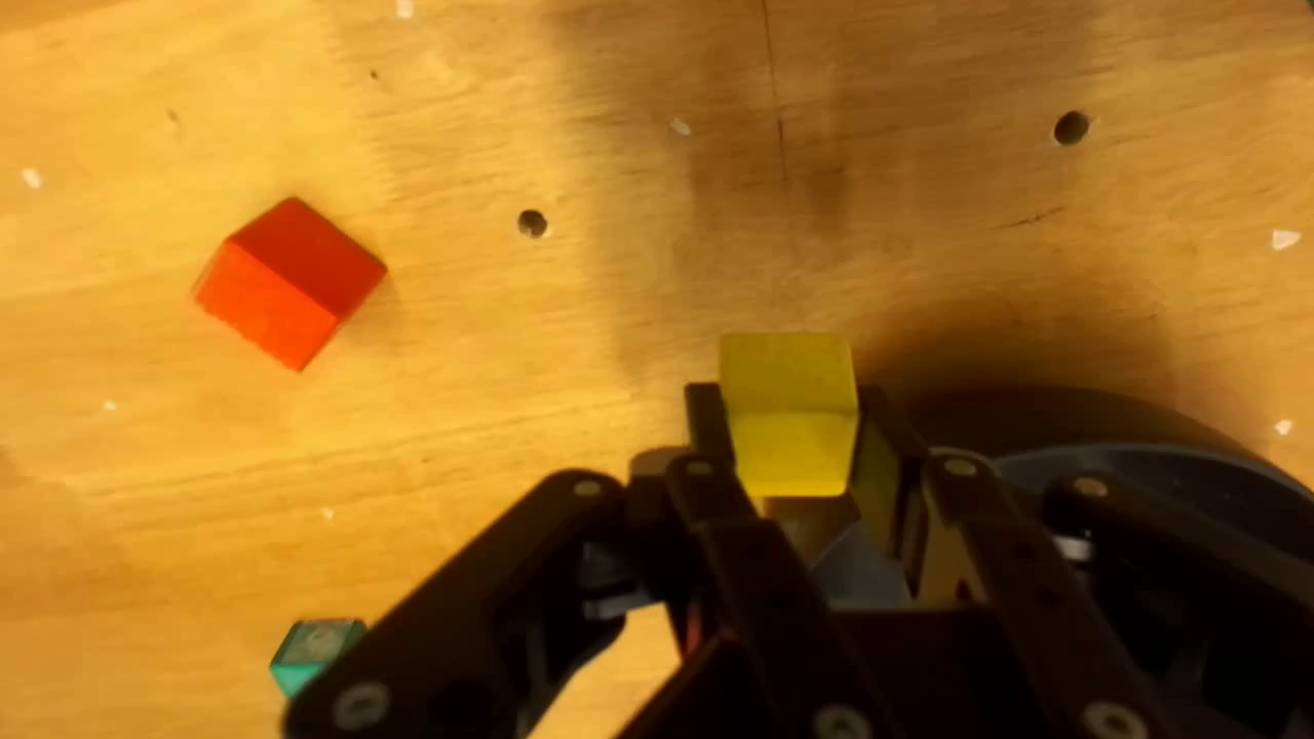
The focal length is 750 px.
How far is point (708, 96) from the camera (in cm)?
21.4
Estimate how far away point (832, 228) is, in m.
0.23
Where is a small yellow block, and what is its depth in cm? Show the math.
Pixel: (786, 372)
Edges: (786, 332), (791, 496)
Apparent size = √((791 - 786)² + (496 - 332)²) = 164 px
True size ≈ 3.7 cm
Distance = focal length × true size / apparent size = 750 × 3.7 / 164 = 16.9 cm
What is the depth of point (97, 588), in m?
0.35
